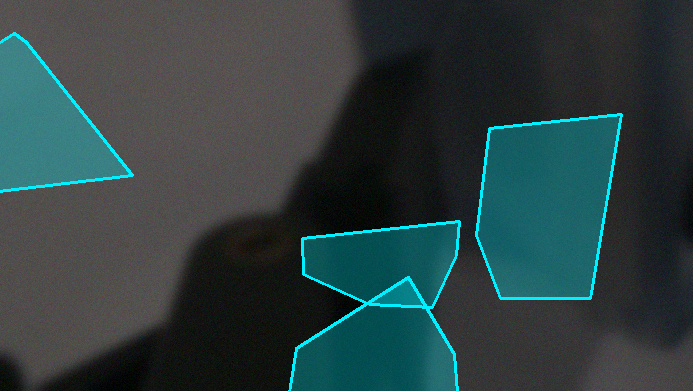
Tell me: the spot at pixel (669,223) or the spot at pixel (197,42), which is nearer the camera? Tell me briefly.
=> The spot at pixel (669,223), I think.
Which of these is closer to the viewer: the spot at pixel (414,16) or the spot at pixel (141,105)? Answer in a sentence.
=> That's the spot at pixel (414,16).
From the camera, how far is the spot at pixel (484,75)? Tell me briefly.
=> 12 cm or so.
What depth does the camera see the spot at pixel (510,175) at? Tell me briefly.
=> About 13 cm.
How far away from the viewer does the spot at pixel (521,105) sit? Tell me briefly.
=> Roughly 12 cm.
